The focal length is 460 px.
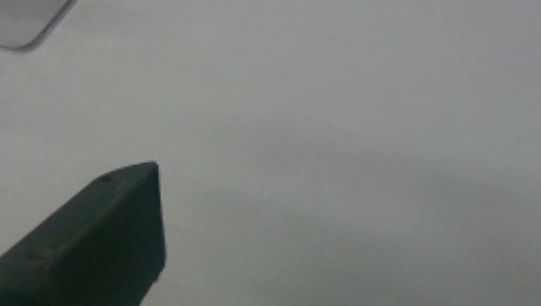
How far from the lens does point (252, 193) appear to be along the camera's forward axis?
0.506ft

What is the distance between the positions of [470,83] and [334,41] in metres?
0.056

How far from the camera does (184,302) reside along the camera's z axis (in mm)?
138

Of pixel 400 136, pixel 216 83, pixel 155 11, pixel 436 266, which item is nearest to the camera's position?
pixel 436 266

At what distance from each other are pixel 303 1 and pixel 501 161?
4.29 inches

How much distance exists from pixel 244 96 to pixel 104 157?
5.5 cm

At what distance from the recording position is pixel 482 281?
0.414ft

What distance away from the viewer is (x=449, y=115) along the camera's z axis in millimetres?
158

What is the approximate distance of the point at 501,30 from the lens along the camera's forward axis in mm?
175

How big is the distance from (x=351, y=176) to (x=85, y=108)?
0.356 feet

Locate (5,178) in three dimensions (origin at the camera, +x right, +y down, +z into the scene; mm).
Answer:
(-95, 9, 174)

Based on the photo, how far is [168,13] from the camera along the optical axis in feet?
0.690

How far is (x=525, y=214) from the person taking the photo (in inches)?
5.30

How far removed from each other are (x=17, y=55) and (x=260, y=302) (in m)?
0.157

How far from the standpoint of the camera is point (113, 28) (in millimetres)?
211

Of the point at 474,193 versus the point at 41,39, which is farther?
the point at 41,39

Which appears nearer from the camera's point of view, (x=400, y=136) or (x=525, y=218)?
(x=525, y=218)

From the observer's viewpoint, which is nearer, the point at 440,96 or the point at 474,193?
the point at 474,193

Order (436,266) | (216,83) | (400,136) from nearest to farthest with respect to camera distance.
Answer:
(436,266)
(400,136)
(216,83)

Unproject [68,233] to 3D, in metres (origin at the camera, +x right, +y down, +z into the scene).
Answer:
(-0.029, 0.012, 0.070)

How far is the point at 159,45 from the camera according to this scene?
200 millimetres

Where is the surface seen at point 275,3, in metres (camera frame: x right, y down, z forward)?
(0.003, -0.066, 0.203)

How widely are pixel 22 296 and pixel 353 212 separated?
10.1 centimetres
